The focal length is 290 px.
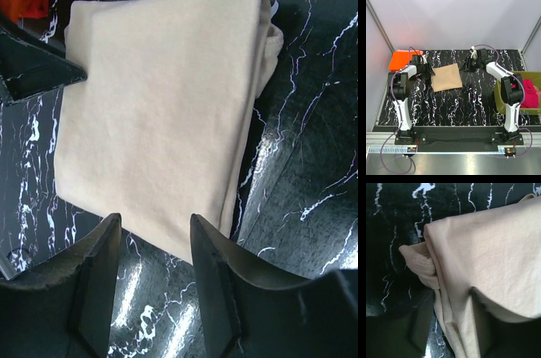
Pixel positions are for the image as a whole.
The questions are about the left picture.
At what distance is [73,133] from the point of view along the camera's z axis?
1.036 ft

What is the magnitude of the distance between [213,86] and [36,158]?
33.3cm

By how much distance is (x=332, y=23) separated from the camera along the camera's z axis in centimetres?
18.8

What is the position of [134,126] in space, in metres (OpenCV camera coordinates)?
(-0.040, -0.047, 0.261)

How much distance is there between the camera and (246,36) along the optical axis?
0.19m

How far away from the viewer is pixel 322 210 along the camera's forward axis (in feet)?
0.67

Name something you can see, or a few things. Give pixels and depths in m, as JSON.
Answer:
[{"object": "tan shirt", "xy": [155, 113], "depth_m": 0.246}]

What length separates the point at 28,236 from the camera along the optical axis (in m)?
0.49

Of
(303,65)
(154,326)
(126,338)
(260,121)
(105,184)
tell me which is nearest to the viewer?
(303,65)

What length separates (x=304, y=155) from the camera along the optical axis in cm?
20.7

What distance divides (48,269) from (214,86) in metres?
0.17

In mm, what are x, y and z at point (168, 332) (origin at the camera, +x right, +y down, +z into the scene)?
(-12, 162, 305)

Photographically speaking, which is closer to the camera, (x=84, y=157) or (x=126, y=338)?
(x=84, y=157)

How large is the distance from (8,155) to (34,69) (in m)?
0.28

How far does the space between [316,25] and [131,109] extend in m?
0.15

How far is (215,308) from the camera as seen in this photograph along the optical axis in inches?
3.50

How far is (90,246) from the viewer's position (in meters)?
0.10

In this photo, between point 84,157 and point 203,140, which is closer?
point 203,140
